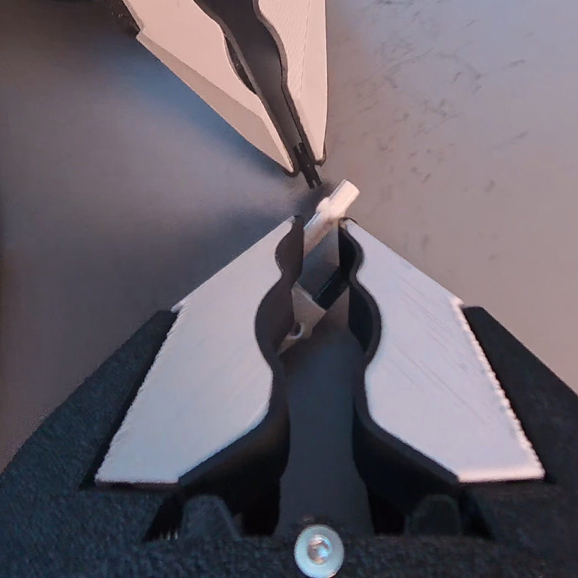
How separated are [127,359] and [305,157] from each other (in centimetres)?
9.9

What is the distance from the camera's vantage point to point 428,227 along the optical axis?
152 millimetres

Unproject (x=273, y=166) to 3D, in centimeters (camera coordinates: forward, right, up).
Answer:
(18.3, -0.5, 5.2)

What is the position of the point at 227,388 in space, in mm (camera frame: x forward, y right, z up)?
(79, -10, -17)

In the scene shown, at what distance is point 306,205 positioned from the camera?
17.4 centimetres

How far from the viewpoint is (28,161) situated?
0.247m

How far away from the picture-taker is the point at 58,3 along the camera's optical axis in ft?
0.866

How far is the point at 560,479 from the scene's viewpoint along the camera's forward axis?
62 millimetres

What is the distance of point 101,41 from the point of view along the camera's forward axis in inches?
9.55

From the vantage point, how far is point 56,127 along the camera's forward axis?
24.4 cm

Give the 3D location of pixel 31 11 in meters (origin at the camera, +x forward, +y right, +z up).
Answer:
(0.274, -0.154, 0.170)

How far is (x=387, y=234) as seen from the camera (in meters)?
0.158

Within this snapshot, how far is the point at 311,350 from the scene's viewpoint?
6.37 inches
